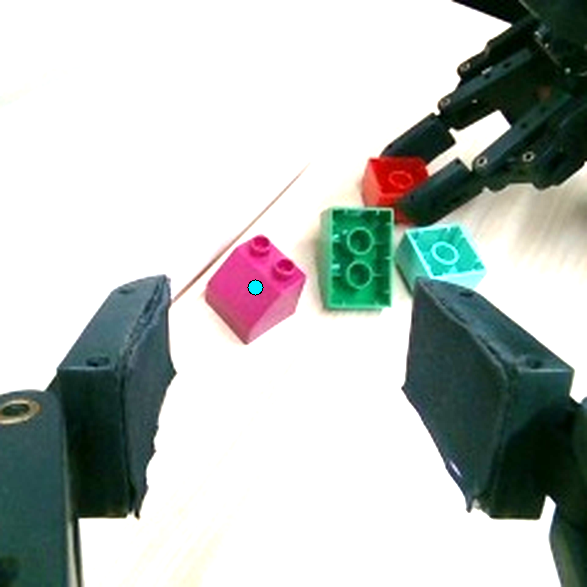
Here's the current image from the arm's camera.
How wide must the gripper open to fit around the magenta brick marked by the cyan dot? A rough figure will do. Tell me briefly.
The width of the magenta brick marked by the cyan dot is 43 millimetres.
